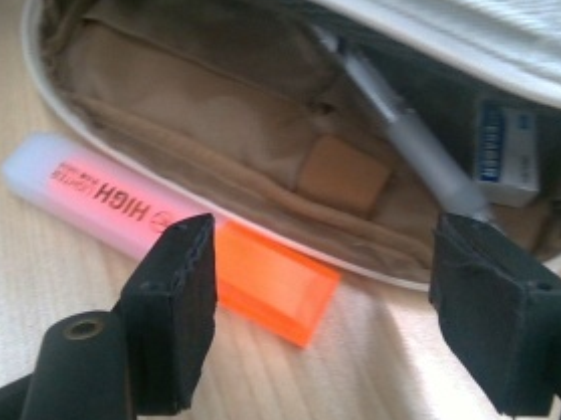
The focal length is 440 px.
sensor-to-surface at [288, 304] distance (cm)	12.5
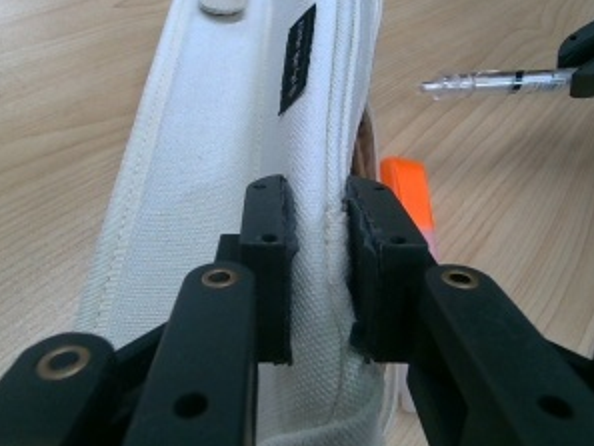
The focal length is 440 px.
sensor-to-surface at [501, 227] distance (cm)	24.0
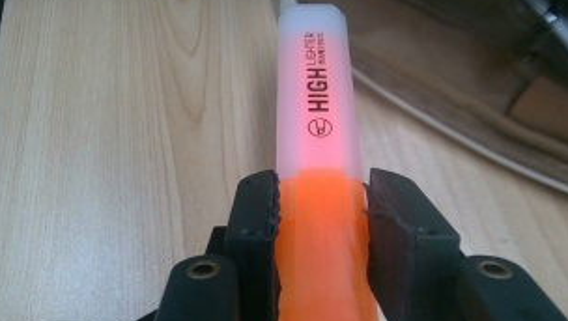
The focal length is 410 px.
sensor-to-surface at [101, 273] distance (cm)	15.0
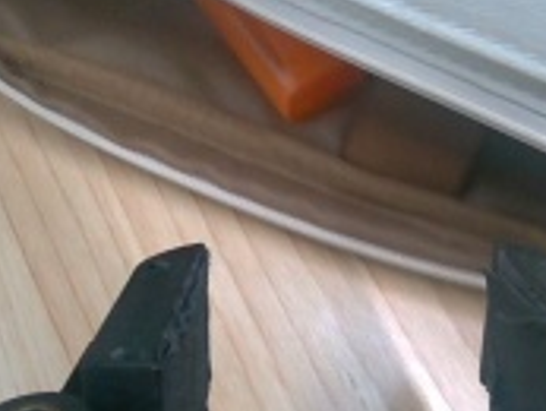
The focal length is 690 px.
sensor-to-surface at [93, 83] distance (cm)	15.7
